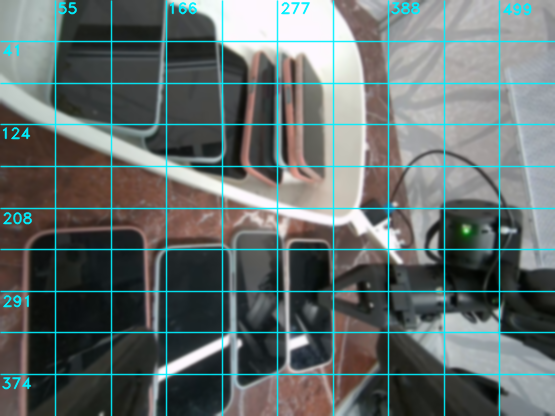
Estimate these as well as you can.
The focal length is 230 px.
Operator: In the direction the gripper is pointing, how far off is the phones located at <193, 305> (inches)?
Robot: 3.6
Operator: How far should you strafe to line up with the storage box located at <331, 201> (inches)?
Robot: 3.4 to the right
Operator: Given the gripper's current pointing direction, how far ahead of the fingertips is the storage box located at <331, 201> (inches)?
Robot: 8.7
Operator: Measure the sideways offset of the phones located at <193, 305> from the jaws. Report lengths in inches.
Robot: 2.7 to the left
